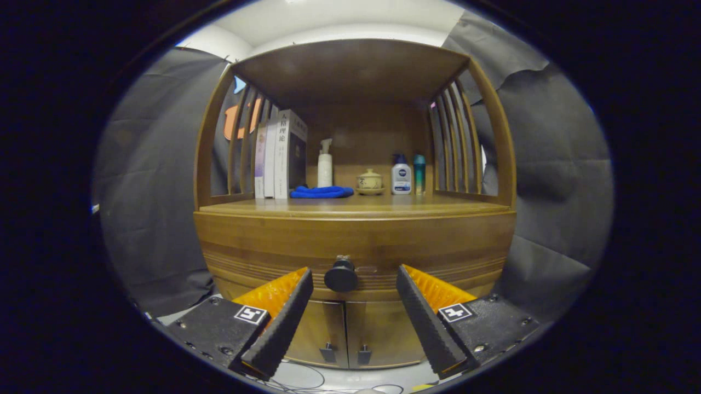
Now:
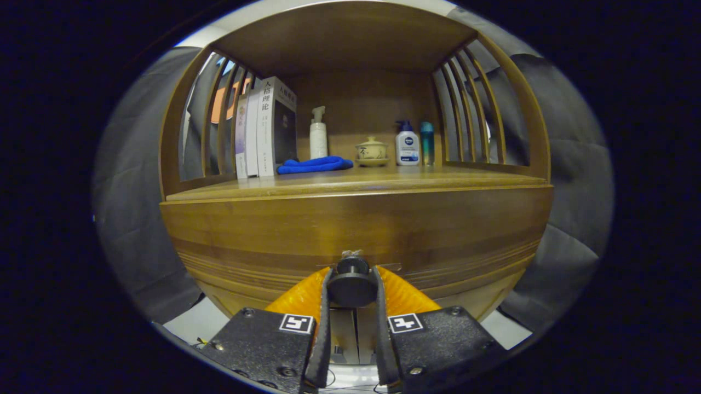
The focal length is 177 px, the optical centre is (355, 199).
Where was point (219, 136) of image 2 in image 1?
[242, 159]
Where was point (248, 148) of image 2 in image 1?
[266, 172]
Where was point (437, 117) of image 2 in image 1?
[430, 148]
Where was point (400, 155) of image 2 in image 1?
[394, 185]
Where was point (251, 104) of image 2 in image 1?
[270, 133]
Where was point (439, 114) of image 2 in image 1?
[431, 145]
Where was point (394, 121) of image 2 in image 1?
[391, 154]
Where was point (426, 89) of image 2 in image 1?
[422, 122]
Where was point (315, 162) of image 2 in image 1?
[321, 190]
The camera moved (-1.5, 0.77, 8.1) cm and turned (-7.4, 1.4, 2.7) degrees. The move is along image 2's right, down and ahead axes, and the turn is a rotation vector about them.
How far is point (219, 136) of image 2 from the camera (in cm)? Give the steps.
In image 1: (242, 159)
Lens distortion: too large to triangulate
Estimated depth ≈ 25.9 cm
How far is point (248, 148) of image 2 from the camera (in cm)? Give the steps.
In image 1: (266, 172)
Lens distortion: too large to triangulate
Estimated depth ≈ 31.2 cm
